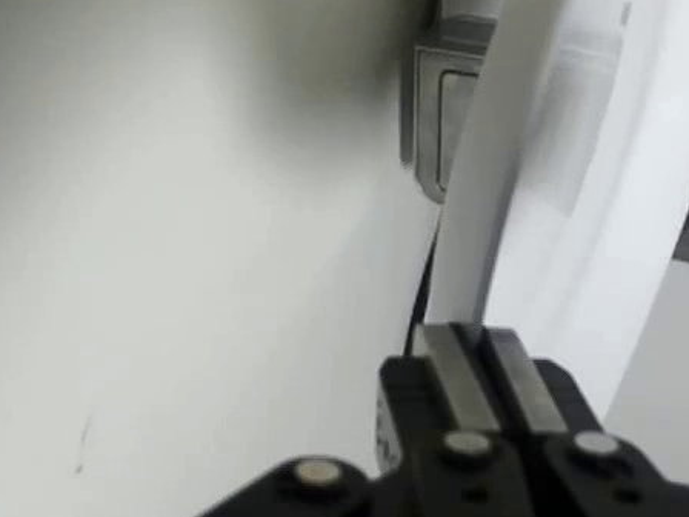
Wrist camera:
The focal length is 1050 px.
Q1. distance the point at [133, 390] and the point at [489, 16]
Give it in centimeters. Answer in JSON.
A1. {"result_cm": 22.9}

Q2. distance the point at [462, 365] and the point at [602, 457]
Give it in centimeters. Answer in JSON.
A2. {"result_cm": 3.4}

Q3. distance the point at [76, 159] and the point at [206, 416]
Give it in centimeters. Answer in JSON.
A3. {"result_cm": 13.7}

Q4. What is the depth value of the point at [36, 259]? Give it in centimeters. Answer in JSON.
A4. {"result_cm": 28.1}

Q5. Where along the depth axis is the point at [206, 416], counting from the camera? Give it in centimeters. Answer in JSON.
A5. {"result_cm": 39.0}

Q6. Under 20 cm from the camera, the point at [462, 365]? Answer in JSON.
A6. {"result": true}

